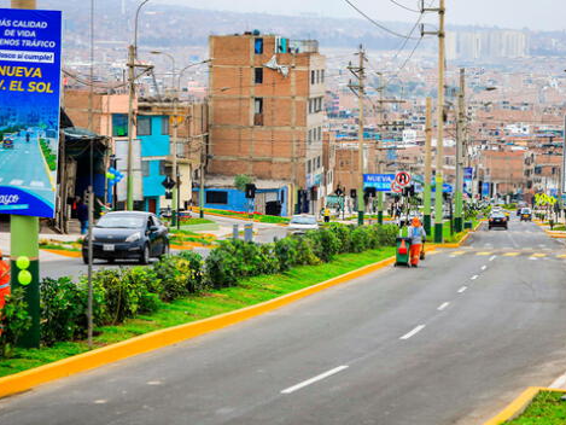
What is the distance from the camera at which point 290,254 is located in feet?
96.6

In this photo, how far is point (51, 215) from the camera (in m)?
14.2

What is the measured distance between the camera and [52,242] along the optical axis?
38.4 m

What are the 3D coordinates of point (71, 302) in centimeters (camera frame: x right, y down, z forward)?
(-299, 128, 1565)

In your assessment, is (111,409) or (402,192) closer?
(111,409)

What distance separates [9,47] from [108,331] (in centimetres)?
477

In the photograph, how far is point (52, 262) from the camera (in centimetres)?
3217

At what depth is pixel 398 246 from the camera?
35.6 m

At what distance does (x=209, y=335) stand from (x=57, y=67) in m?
6.10

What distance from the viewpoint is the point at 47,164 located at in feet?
47.0

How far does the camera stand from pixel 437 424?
11749 mm

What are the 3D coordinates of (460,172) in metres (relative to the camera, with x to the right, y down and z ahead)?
(11.23, -2.56, 69.46)

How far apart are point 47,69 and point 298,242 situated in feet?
57.7

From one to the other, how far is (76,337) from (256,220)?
63.0m

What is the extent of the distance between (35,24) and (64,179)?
31686 mm

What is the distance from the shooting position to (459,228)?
66962 mm

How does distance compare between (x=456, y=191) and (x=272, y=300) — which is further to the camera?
(x=456, y=191)

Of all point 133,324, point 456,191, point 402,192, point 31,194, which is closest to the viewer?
point 31,194

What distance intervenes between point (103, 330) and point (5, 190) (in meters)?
3.39

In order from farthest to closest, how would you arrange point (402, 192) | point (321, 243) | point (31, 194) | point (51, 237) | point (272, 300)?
point (402, 192), point (51, 237), point (321, 243), point (272, 300), point (31, 194)

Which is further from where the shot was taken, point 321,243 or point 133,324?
point 321,243

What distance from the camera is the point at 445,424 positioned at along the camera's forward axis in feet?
38.6

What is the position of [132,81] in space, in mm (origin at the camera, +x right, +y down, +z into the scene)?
(-6659, -5781, 48675)
